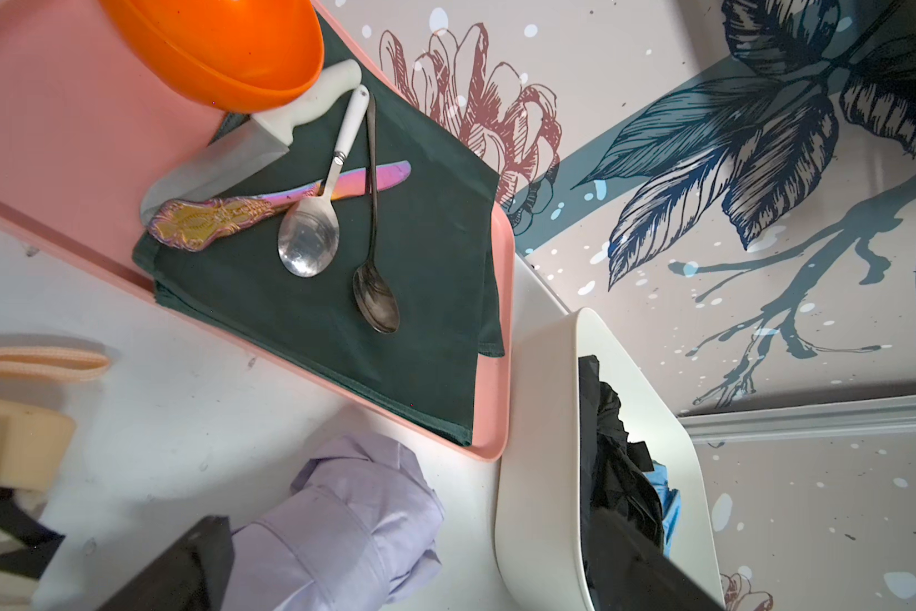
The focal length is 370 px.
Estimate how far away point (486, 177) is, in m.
0.394
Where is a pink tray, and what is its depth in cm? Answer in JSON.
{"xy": [34, 126], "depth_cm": 16.1}
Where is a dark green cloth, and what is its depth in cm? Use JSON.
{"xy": [412, 369], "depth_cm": 27.5}
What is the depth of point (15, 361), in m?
0.134
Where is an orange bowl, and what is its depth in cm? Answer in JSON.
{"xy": [234, 48], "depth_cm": 21.4}
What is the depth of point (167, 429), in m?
0.169
